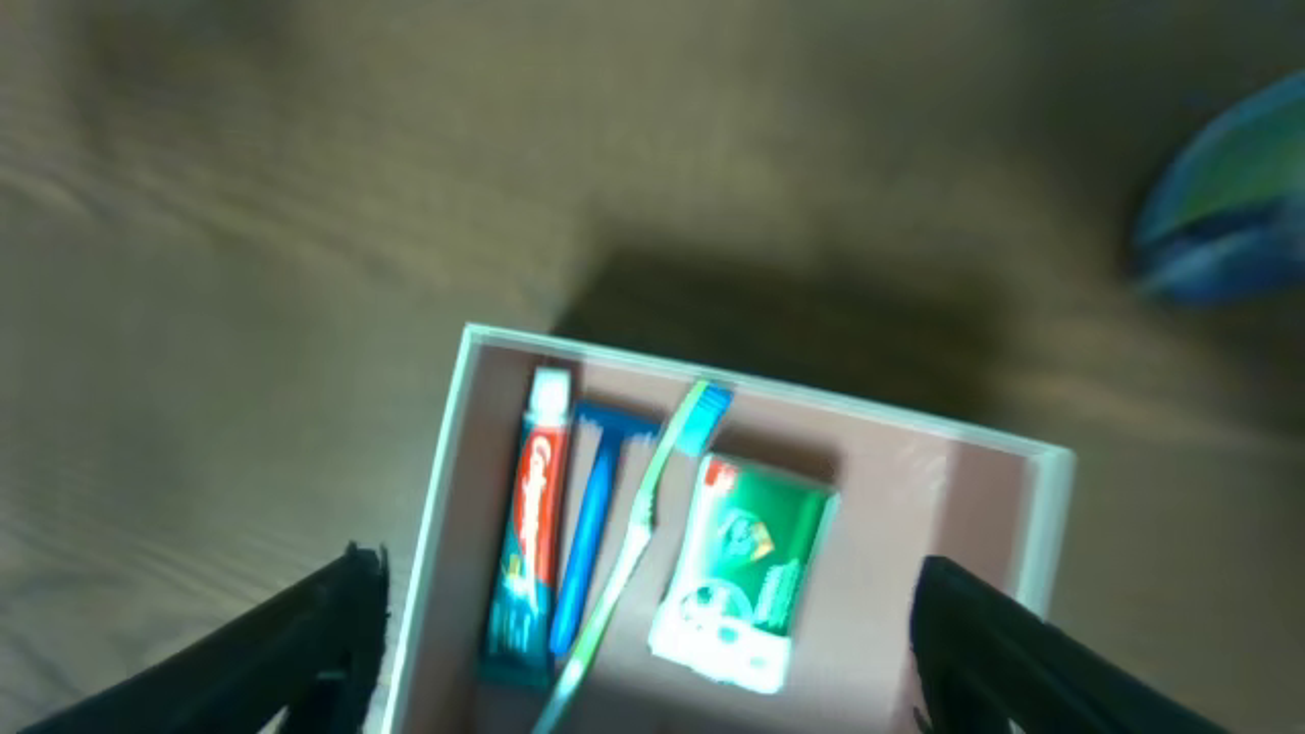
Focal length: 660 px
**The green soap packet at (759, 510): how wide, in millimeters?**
50

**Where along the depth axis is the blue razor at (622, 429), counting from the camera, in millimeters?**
293

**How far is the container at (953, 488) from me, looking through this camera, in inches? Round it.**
11

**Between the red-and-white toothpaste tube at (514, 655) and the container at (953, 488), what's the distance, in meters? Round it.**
0.21

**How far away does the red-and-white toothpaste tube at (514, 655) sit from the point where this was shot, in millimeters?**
299

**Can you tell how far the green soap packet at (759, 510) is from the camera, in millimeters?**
265

